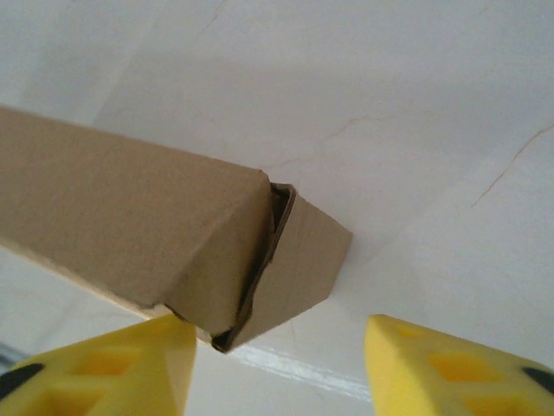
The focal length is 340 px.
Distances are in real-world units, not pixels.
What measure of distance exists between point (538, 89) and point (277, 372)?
266 millimetres

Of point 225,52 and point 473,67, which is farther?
point 225,52

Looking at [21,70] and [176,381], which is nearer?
[176,381]

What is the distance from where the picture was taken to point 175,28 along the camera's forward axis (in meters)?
0.321

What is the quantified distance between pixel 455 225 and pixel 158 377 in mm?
217

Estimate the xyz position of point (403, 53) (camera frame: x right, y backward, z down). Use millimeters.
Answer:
(96, -251, -115)

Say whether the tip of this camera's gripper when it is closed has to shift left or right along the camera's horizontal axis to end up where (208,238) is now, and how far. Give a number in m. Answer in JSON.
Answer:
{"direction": "left", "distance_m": 0.018}

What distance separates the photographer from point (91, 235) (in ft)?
0.313

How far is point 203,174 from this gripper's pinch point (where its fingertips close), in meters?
0.049

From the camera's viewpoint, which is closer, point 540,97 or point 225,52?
point 540,97

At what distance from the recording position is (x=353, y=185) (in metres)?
0.252

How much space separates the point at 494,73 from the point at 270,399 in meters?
0.283

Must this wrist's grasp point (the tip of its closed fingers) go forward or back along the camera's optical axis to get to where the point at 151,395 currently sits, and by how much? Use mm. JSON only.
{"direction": "back", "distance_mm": 29}

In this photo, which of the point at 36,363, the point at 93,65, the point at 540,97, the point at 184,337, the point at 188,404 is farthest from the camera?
the point at 93,65

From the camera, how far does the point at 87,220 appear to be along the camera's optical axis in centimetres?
9.9

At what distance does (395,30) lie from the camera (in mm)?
255

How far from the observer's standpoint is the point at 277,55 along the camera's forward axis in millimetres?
283

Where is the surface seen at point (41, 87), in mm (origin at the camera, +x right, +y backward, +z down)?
(-257, -370, -133)

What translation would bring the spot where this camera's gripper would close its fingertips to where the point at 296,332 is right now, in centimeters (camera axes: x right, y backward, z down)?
(1.4, -16.0, 5.9)

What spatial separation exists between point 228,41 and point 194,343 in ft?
0.915

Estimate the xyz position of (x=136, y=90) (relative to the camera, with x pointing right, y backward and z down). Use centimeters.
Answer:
(-13.4, -32.7, -11.4)

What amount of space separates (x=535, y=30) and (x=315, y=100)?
152mm

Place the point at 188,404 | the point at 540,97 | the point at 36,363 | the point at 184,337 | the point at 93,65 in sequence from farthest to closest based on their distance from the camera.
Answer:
the point at 93,65, the point at 188,404, the point at 540,97, the point at 184,337, the point at 36,363

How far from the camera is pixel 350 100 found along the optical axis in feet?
0.852

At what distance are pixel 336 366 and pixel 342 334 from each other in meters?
0.023

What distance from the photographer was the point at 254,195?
3.70 inches

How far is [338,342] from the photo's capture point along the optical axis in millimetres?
243
